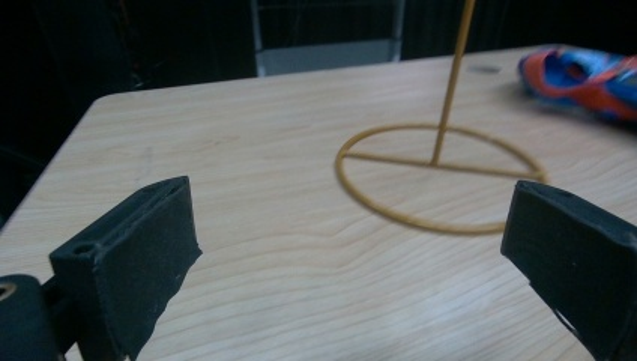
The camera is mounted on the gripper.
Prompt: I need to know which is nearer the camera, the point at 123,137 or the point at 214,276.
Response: point at 214,276

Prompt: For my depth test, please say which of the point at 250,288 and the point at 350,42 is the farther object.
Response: point at 350,42

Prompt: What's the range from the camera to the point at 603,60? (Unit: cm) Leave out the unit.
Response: 33.5

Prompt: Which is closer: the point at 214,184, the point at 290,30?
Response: point at 214,184

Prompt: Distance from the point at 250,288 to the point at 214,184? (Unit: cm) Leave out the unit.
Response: 10.9

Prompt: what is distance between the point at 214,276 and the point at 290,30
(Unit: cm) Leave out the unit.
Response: 176.8

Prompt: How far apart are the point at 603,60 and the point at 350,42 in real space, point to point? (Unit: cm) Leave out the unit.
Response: 155.5

